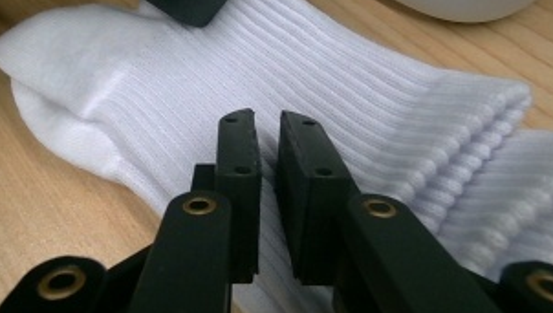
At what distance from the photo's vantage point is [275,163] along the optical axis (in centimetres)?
10.6

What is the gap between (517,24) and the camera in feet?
0.471

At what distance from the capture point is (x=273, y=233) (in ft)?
0.320

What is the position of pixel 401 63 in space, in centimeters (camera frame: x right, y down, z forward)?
(3.7, -2.8, 12.0)

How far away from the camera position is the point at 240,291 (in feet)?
0.299

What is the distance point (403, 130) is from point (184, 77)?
0.067 metres

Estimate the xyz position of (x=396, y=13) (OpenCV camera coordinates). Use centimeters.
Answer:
(4.3, -5.2, 14.6)

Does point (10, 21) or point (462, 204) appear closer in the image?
point (462, 204)

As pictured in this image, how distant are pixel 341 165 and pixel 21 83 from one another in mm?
109

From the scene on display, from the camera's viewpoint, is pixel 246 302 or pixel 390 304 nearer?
pixel 390 304

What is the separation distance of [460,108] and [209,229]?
0.243ft

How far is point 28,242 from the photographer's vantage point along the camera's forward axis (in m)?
0.113

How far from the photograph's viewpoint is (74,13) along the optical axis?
13.5 cm

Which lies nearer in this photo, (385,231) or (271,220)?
(385,231)

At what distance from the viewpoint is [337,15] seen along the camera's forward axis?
0.147 metres

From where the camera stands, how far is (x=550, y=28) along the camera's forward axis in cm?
14.2

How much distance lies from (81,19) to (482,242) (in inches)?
5.49

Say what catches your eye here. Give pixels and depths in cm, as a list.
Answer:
- sock (323,77): 12.1 cm
